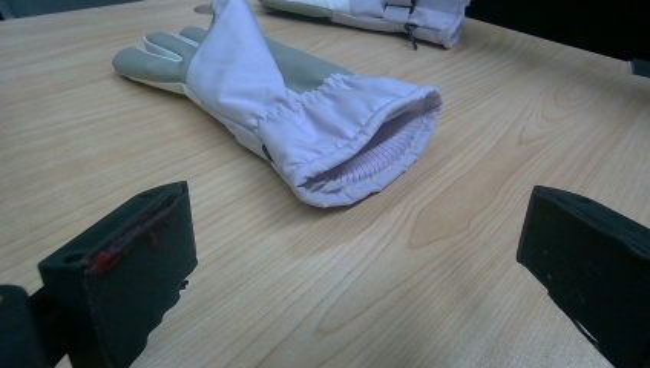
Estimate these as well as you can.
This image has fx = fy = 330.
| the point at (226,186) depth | 0.18 m |
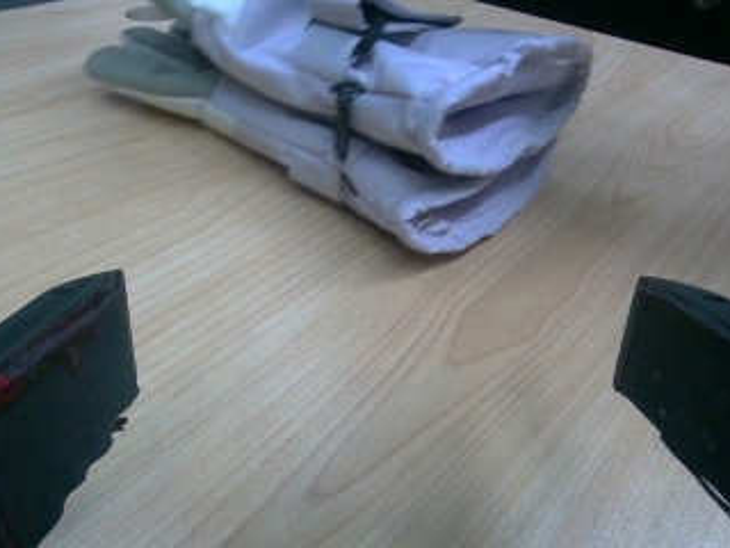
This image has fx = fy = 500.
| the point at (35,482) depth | 0.06 m |
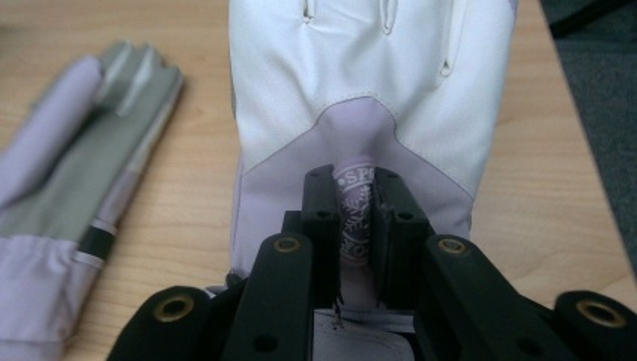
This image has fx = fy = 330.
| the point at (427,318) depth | 0.07 m |
